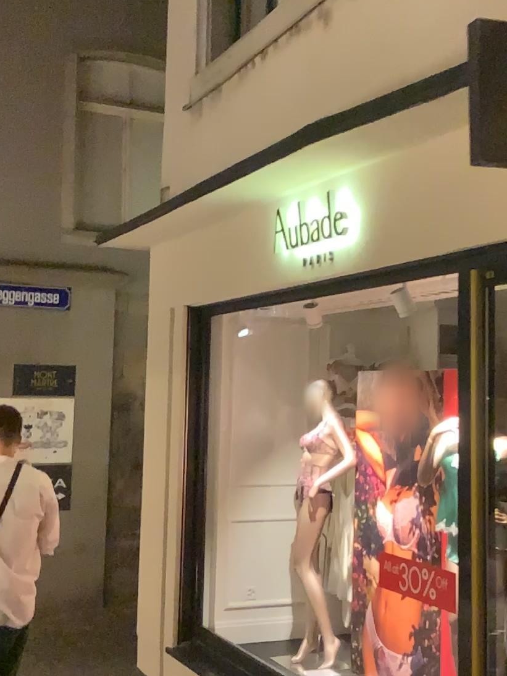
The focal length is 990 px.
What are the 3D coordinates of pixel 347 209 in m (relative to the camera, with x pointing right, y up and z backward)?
(0.44, 0.61, -4.60)

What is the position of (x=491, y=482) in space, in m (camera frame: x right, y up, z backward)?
(0.96, -0.58, -3.96)

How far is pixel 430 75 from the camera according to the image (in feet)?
12.5

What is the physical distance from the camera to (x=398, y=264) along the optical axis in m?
4.18

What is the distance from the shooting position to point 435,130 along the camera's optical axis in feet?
12.3

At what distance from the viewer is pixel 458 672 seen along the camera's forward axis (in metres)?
3.83

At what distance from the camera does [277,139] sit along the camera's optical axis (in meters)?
4.56

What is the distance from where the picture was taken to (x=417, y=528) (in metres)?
4.58

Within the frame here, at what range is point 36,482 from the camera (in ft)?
14.8

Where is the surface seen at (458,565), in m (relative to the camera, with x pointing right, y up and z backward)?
(0.81, -0.90, -3.91)

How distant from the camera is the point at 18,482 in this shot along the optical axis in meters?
4.44

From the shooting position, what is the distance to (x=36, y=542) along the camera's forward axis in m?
4.50
